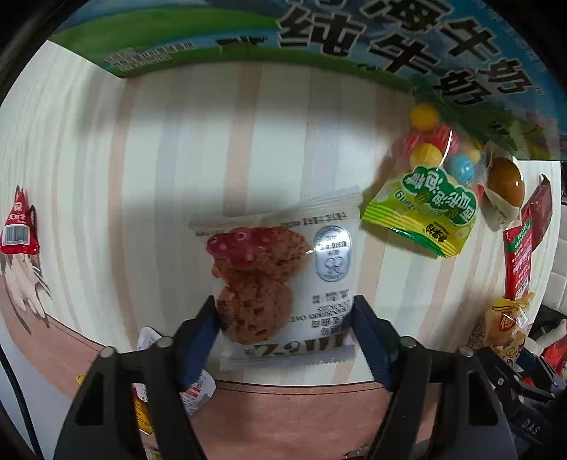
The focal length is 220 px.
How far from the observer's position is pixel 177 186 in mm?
101

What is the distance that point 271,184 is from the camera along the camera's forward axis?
10.2 centimetres

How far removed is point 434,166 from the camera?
0.261 ft

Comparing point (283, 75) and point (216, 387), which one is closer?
point (283, 75)

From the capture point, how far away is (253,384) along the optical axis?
13.7 centimetres

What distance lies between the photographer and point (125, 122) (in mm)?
91

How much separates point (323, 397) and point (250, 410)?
61 millimetres

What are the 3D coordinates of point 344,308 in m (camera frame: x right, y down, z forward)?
(0.029, 0.032, 0.096)

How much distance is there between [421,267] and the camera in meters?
0.119

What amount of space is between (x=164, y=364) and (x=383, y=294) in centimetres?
12.1

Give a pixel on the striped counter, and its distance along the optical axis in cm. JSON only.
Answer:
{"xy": [160, 177], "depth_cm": 9.9}

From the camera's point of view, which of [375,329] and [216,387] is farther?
[216,387]

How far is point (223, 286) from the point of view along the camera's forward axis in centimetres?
9.2

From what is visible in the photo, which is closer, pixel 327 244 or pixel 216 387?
pixel 327 244

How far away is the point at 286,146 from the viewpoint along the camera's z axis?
0.098 metres

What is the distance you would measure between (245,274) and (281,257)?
0.017 m

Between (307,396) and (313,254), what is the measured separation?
4.95 inches

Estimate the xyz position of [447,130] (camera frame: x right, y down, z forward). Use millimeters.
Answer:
(88, -58, 80)

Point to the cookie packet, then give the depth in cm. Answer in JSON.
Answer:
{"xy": [280, 283], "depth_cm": 9.1}
